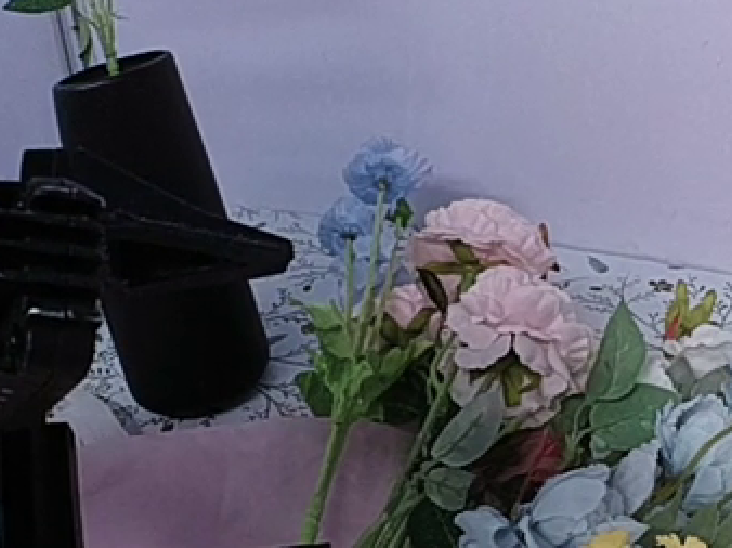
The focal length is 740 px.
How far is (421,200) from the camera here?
646 millimetres

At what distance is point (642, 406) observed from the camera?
31.0 cm

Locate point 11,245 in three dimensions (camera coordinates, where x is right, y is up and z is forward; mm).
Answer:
(-55, 5, 106)

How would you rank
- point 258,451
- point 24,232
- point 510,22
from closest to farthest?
point 24,232
point 258,451
point 510,22

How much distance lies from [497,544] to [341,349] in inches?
5.46

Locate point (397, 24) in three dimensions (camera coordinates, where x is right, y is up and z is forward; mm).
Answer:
(22, 202, 577)

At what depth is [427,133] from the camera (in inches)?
23.96

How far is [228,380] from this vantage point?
1.478 feet

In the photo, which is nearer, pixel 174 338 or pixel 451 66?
pixel 174 338

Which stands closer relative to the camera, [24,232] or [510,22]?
[24,232]

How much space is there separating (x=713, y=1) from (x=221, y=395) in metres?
0.41

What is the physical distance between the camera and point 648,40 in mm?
467

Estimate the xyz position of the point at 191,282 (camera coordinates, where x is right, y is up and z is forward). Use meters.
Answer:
(-0.059, -0.002, 0.245)

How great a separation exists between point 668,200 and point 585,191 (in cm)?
6.5

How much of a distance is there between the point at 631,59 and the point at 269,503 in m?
0.38

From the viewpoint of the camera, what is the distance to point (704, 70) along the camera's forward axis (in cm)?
45.3

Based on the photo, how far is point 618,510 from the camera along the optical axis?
0.25 meters

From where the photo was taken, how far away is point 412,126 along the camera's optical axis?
614mm

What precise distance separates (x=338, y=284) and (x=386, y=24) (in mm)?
215

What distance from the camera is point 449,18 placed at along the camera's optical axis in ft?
1.80

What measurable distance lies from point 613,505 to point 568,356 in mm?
98

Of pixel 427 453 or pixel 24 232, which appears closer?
pixel 24 232

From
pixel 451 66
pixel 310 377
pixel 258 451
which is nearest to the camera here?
pixel 258 451
